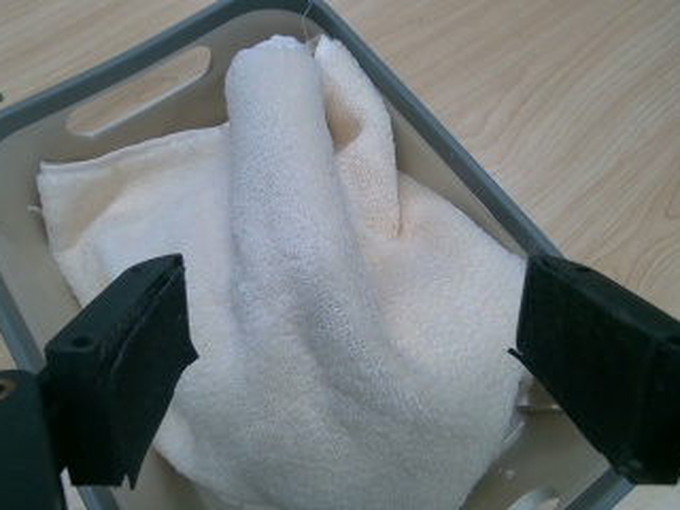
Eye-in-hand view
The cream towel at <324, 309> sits 0.14m from the camera.
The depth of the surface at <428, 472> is 0.14m.
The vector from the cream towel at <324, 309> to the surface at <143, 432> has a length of 0.07m.
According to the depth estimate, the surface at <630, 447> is 0.07m from the camera.
